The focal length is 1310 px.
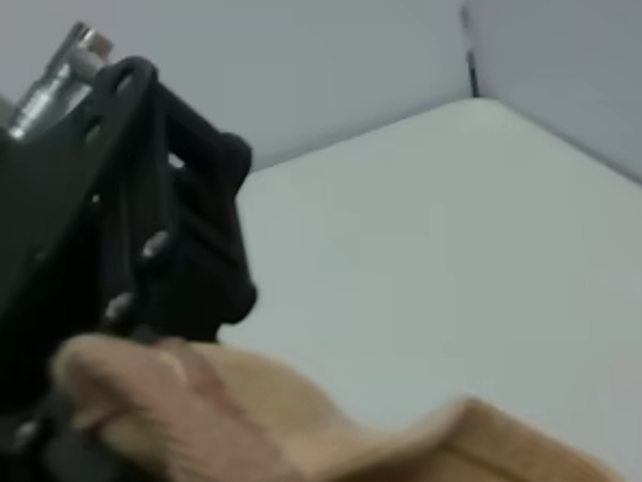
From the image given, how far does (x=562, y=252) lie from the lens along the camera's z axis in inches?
28.82

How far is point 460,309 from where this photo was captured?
70.2 cm

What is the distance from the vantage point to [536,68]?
33.95 inches

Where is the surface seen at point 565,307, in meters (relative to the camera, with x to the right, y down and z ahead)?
(0.127, 0.035, 0.688)

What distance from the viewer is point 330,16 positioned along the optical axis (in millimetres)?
887

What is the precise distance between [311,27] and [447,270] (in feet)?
0.759

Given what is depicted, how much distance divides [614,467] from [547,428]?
0.132 ft

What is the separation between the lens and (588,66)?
0.803 meters

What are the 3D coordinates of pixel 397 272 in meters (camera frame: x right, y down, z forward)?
(0.044, 0.018, 0.743)

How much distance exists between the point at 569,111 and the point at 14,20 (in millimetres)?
353

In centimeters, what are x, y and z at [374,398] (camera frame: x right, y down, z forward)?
(2.6, 7.8, 64.6)

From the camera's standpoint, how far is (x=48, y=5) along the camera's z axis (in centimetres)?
80.7

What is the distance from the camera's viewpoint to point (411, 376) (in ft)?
2.155

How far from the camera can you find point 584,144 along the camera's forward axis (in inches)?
33.18

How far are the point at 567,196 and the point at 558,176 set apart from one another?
2.6 cm

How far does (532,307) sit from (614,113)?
167 mm

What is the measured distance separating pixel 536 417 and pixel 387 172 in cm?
27.9

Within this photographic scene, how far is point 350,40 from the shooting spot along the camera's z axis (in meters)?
0.900
